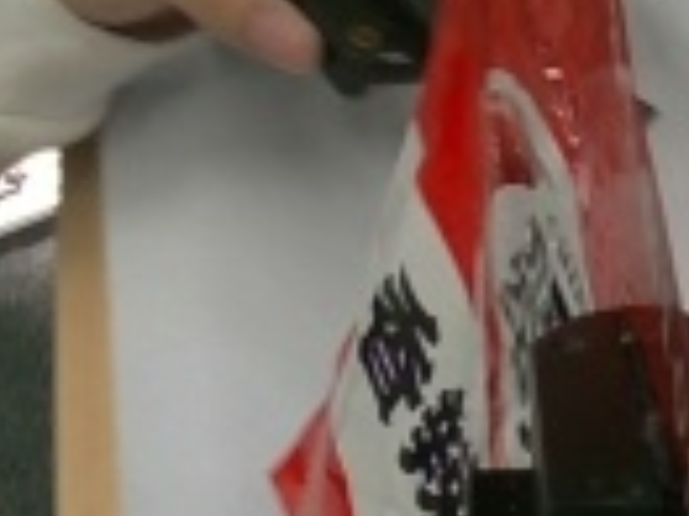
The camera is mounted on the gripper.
Comparing how far the point at (134, 176) and the point at (665, 329) are from the camera, the farther is the point at (134, 176).
The camera is separated from the point at (234, 286) by 13.6 inches.
The segment joining the point at (665, 329) and the point at (355, 134) has a length of 10.6 inches.
The point at (355, 134) is at a depth of 14.0 inches.
The straight-line distance between the point at (128, 260) and the point at (134, 176) is 1.3 inches.
Going straight from the point at (234, 286) to the point at (97, 44) covers 3.0 inches.
